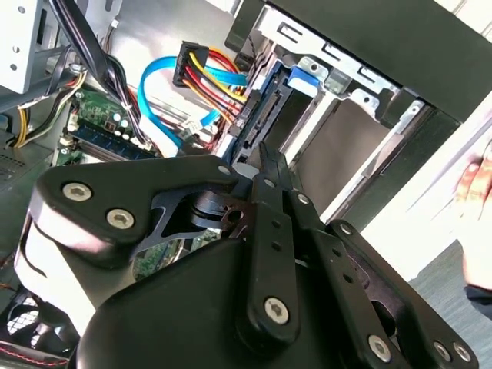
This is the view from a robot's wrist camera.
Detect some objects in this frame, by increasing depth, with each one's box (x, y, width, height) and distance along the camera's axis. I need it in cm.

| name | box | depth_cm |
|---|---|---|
| black power connector | [173, 42, 36, 46] | 16.6 |
| blue flat cable | [138, 56, 109, 92] | 20.9 |
| black cable bundle | [49, 0, 100, 144] | 23.5 |
| black cable bundle | [45, 46, 26, 50] | 24.0 |
| black cable bundle | [25, 90, 46, 50] | 31.1 |
| green circuit board | [76, 89, 52, 42] | 32.3 |
| black computer fan | [0, 298, 78, 58] | 32.8 |
| green circuit board | [55, 148, 28, 18] | 35.3 |
| green circuit board | [133, 230, 87, 50] | 42.9 |

